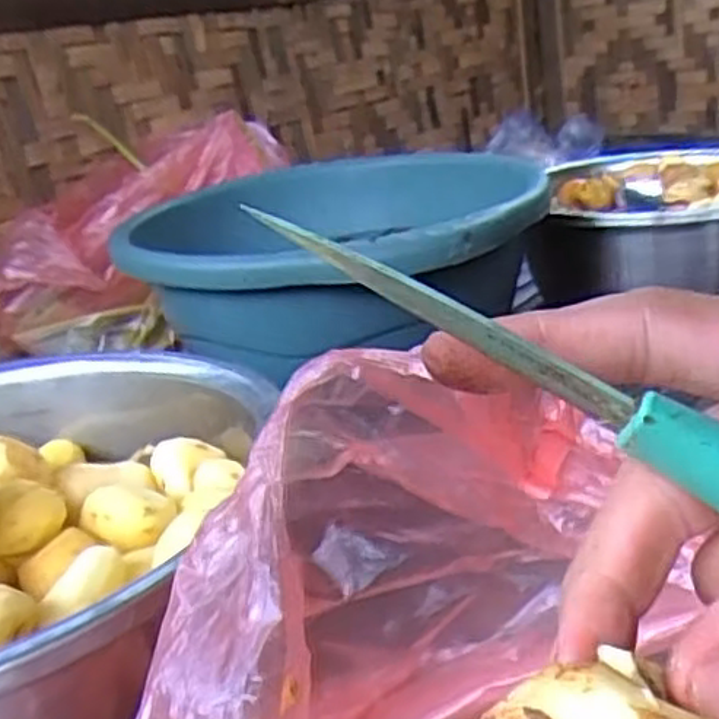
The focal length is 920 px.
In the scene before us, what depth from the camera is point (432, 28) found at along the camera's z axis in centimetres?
139.0

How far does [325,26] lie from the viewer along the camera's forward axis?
47.86 inches

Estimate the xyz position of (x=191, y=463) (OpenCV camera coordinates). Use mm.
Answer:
(-84, 52, 460)

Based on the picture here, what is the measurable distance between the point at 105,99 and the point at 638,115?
0.944m

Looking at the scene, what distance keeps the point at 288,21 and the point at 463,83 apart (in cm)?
37.9

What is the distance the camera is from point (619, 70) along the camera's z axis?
4.962 feet

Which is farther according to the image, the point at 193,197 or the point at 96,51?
the point at 96,51

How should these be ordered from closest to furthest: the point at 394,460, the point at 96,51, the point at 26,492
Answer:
1. the point at 394,460
2. the point at 26,492
3. the point at 96,51

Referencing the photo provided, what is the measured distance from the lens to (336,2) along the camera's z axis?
1.228 metres

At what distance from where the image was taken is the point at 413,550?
281 millimetres

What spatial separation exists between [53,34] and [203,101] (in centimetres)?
19.3

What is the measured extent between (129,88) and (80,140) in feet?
0.307

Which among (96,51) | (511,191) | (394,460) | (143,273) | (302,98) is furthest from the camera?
(302,98)

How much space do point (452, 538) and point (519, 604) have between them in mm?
42

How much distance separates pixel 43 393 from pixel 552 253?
42.9cm

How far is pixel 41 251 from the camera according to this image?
0.813m

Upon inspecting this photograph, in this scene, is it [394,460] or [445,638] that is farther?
[445,638]

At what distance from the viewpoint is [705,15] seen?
140.4 cm

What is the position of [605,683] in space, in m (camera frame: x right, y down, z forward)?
(0.038, 0.049, 0.138)

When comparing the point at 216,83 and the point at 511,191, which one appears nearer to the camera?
the point at 511,191

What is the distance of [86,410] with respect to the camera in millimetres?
548

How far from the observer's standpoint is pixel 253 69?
1.117 m

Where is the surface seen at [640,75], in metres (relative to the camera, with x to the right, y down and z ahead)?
(0.463, -0.468, 1.493)
